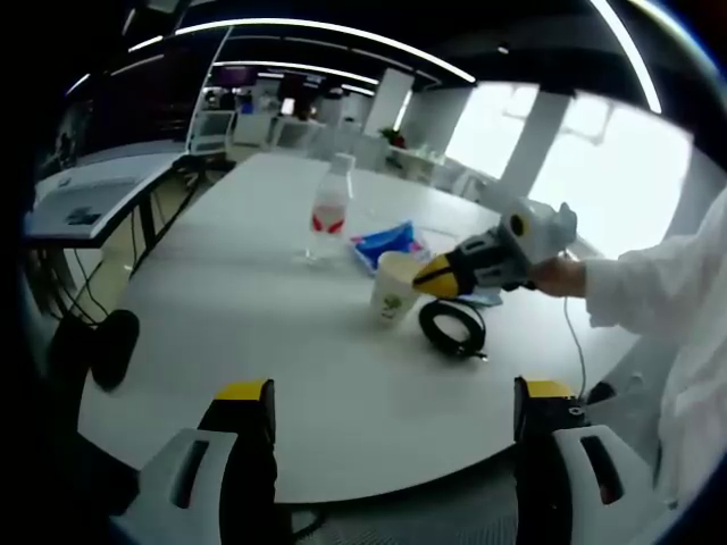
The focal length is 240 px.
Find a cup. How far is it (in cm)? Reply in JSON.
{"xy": [394, 295], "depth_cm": 29.5}
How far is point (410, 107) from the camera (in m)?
5.060
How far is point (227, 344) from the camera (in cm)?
21.5
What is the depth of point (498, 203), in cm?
299.7
